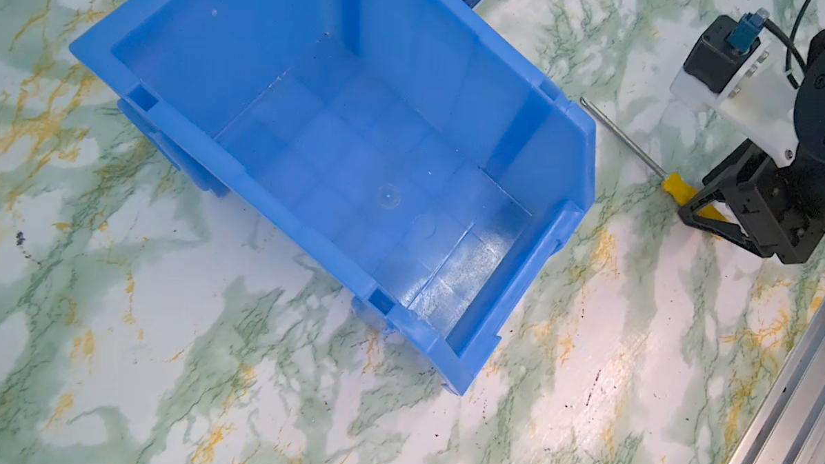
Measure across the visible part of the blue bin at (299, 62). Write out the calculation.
True size ≈ 14.8 cm
Opposite edges: (268, 217), (464, 3)
Apparent size = √((464 − 268)² + (217 − 3)²) = 290 px
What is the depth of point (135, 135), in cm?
30.3
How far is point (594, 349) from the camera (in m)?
0.359
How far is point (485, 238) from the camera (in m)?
0.350
